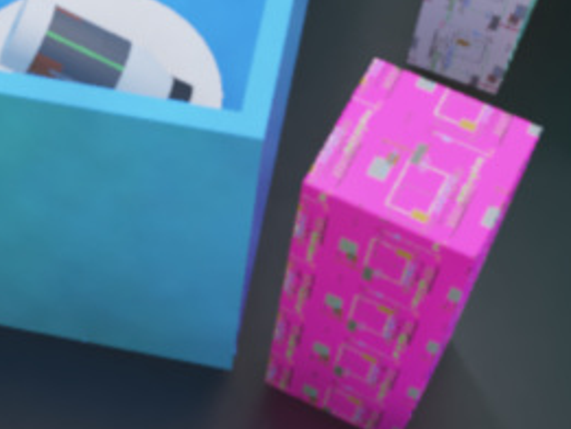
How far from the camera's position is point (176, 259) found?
0.673 metres

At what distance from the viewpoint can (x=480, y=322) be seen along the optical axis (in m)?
0.795

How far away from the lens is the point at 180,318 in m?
0.725

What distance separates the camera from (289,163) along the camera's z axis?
2.750ft

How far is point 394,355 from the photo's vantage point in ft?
2.217

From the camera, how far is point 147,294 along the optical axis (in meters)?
0.708

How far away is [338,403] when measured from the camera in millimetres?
744
